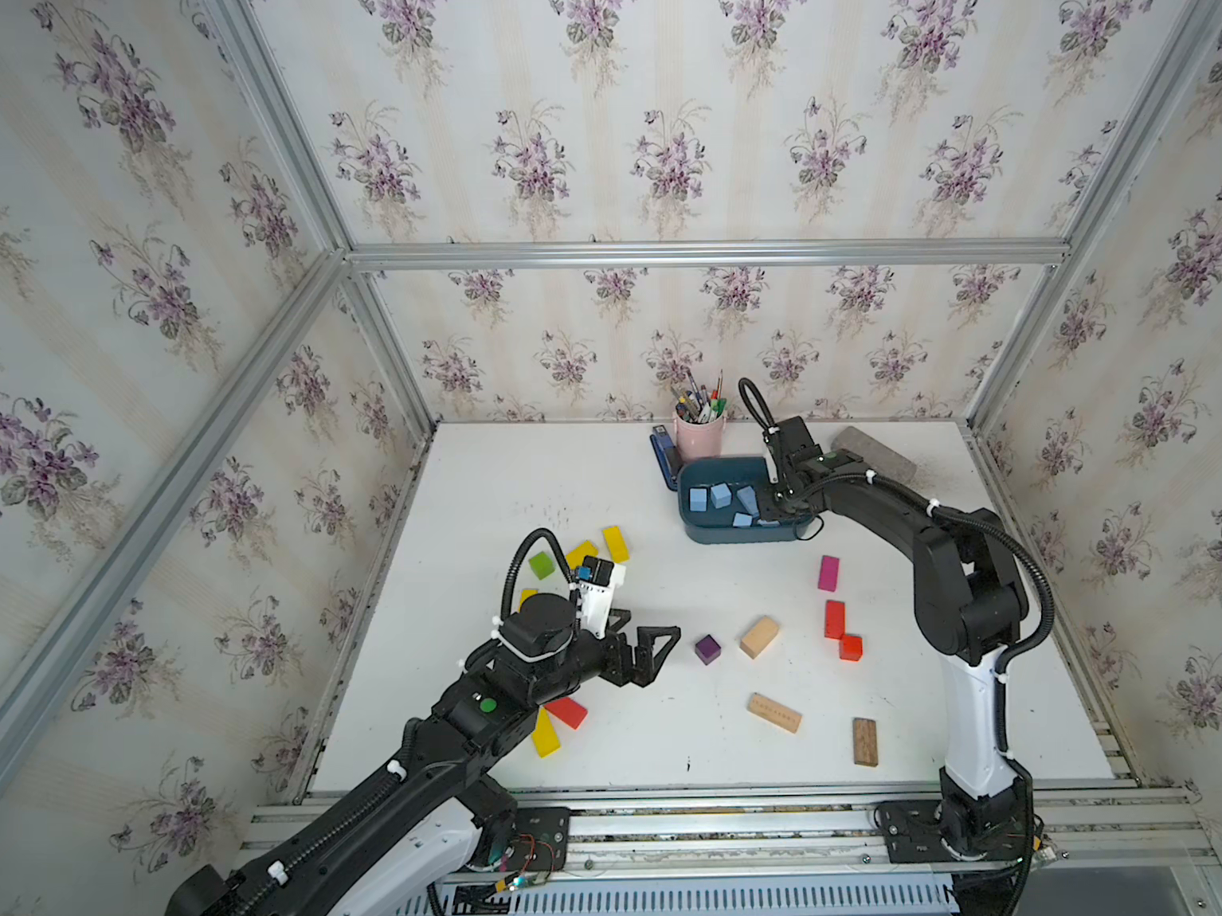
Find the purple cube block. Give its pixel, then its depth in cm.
(706, 648), 89.0 cm
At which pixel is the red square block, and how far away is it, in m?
(851, 647), 0.902 m
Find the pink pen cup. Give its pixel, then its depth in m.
(693, 441), 1.132 m
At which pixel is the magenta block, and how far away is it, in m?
(828, 568), 0.994 m
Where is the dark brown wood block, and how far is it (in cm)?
(864, 730), 82.6 cm
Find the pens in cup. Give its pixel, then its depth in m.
(698, 407), 1.125 m
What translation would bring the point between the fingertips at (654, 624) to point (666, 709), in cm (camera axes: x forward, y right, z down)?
8.9, 1.3, 14.7
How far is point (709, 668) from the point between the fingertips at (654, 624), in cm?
17.4
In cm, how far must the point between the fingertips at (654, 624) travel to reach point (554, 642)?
20.5
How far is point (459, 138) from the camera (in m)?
0.854
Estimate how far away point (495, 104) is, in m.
0.817
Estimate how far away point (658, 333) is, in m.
1.112
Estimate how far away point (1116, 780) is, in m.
0.820
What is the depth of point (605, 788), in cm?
79.9
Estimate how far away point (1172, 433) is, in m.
0.812
